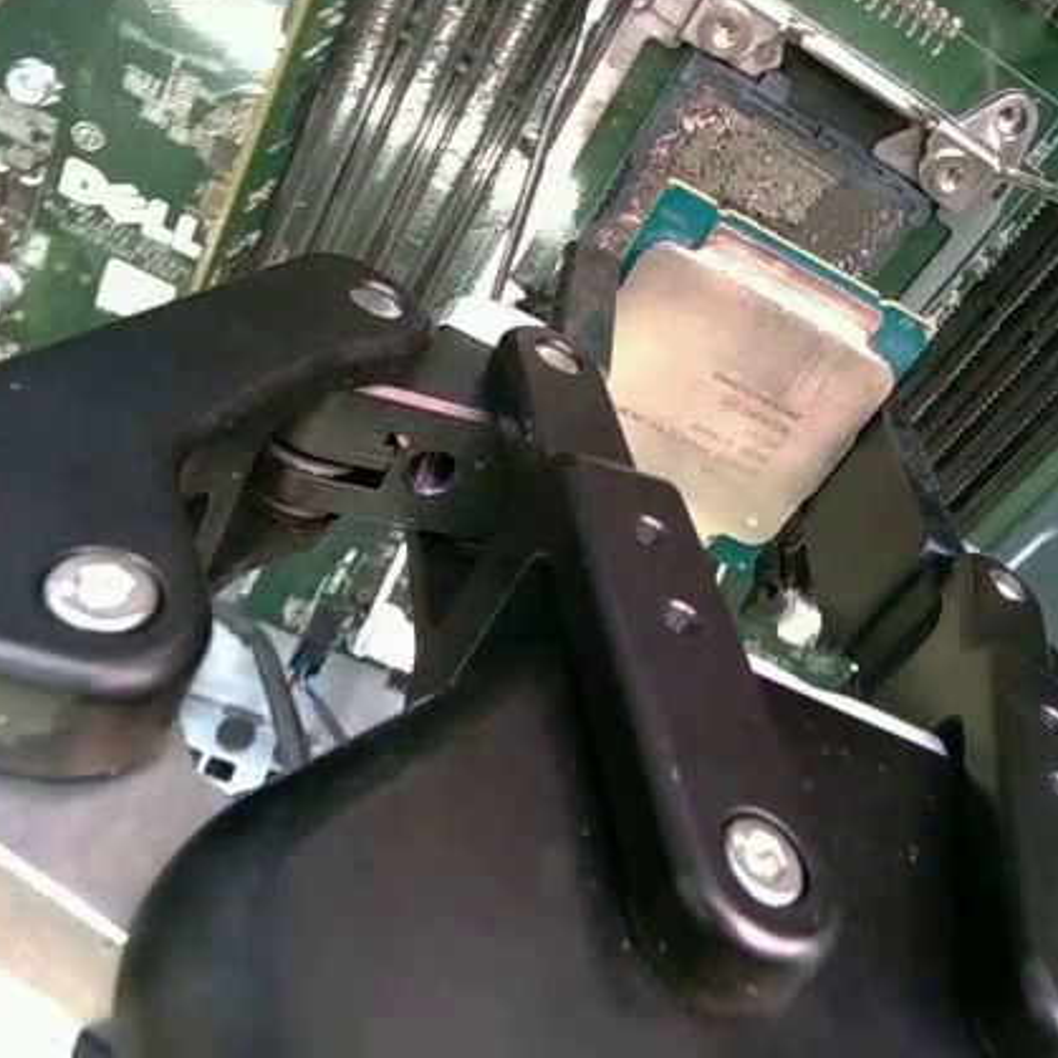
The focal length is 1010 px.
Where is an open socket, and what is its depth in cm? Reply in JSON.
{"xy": [791, 165], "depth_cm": 17.6}
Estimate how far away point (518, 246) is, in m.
0.186
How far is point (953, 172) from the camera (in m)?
0.174
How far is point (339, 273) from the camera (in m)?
0.106
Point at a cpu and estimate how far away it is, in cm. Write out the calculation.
Pixel: (736, 362)
Opposite edges: (615, 308), (850, 447)
Size in pixels = sqrt((850 - 615)^2 + (447 - 308)^2) = 273 px
True size: about 4.2 cm
Distance from the camera = focal length * true size / size in pixels = 1010 * 4.2 / 273 = 15.5 cm
